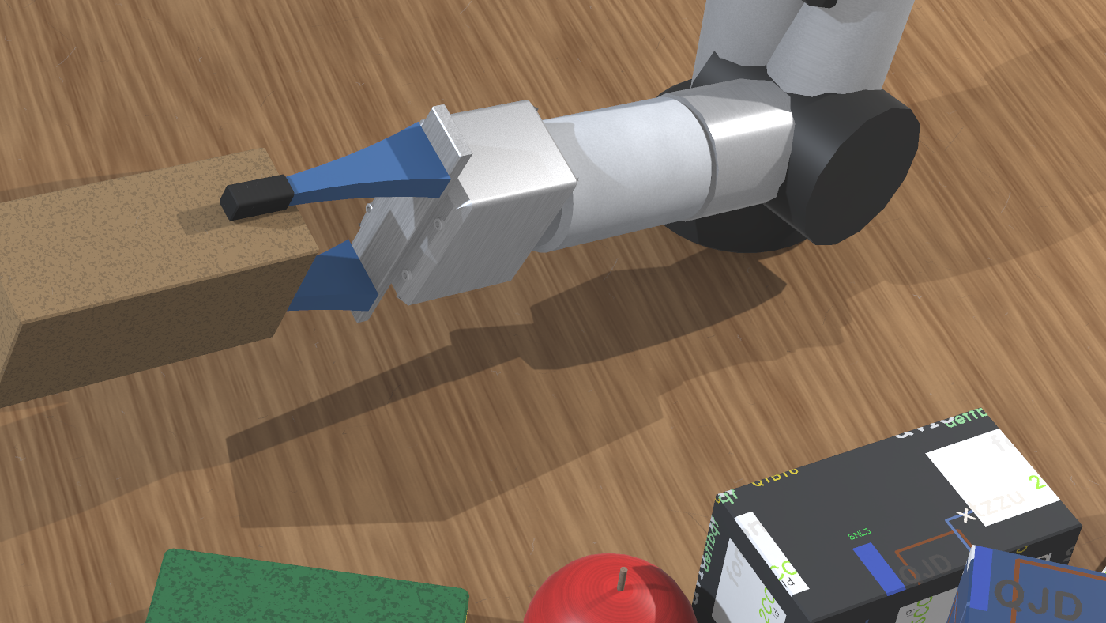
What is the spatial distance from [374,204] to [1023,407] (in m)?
0.29

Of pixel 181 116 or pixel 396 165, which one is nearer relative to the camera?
pixel 396 165

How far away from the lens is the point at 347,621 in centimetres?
87.4

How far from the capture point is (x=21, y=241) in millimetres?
825

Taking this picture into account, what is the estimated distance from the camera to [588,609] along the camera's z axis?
855 millimetres

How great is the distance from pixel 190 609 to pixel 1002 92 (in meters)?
0.52

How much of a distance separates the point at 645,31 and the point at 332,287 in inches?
12.27

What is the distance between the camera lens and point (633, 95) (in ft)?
3.81

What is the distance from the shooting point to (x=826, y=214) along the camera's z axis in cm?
103.4

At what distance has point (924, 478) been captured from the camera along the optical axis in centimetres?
88.9

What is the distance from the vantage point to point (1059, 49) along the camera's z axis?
1224mm

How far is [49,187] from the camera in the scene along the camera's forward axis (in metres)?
1.07

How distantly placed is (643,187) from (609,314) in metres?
0.09

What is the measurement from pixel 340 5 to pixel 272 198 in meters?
0.34

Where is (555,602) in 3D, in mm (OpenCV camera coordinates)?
(1, 102, 862)

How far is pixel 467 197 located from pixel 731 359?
0.18 m

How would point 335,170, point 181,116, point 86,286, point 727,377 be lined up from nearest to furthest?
point 86,286, point 335,170, point 727,377, point 181,116

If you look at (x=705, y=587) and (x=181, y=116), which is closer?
(x=705, y=587)

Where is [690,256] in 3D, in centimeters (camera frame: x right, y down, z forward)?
(6.0, -2.4, 108.2)

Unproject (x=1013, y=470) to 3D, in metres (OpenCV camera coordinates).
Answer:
(0.168, 0.058, 0.896)

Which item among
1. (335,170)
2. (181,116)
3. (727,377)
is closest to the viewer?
(335,170)

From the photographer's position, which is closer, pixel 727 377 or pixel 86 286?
pixel 86 286

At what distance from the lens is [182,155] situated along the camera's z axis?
1.09 metres
